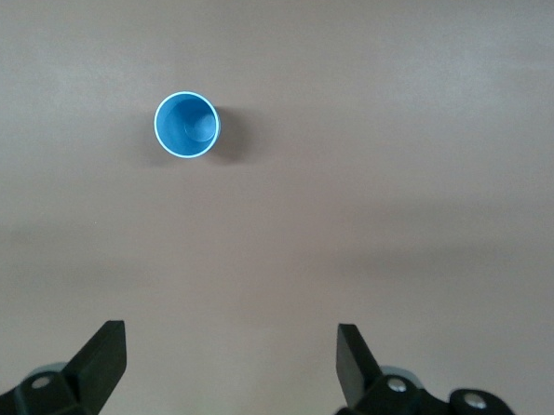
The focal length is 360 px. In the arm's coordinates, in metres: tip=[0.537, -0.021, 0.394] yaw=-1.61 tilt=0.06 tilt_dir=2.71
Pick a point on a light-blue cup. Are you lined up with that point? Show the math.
Light-blue cup: at (186, 119)
Going straight down, the gripper lands at: (254, 195)
Error right in the image ≈ -0.096 m
Error up in the image ≈ 0.115 m
Image right, in the arm's axes = (cos(yaw), sin(yaw)) = (cos(-1.61), sin(-1.61)) = (-0.039, -0.999)
Image up, in the arm's axes = (-sin(yaw), cos(yaw)) = (0.999, -0.039)
Move = error right × image right + error up × image up = -0.096 × (-0.039, -0.999) + 0.115 × (0.999, -0.039) = (0.119, 0.091) m
Target = tip + move = (0.537, -0.021) + (0.119, 0.091) = (0.656, 0.070) m
Distance to move = √(0.119² + 0.091²) = 0.150 m
Lined up (within 0.02 m)? 0.150 ≥ 0.02, so no
